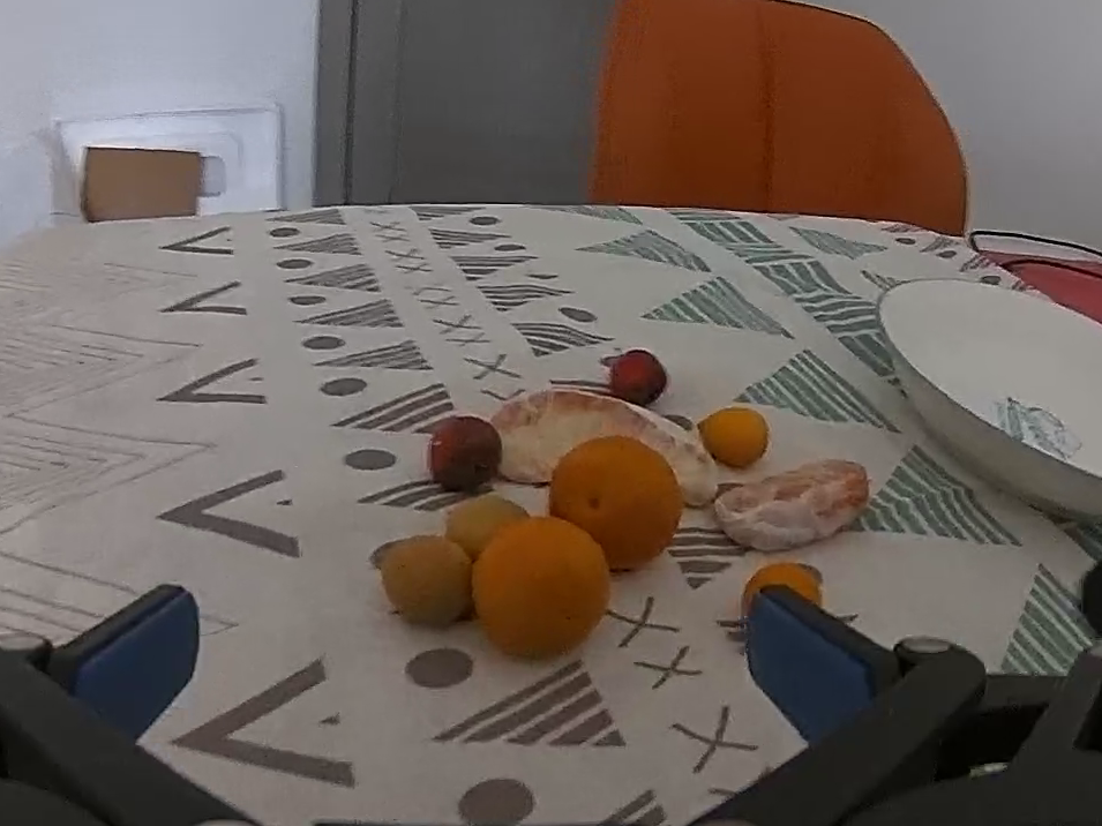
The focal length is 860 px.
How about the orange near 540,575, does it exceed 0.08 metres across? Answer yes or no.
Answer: No
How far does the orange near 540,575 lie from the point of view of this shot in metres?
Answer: 0.221
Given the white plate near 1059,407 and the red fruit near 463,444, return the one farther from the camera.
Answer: white plate
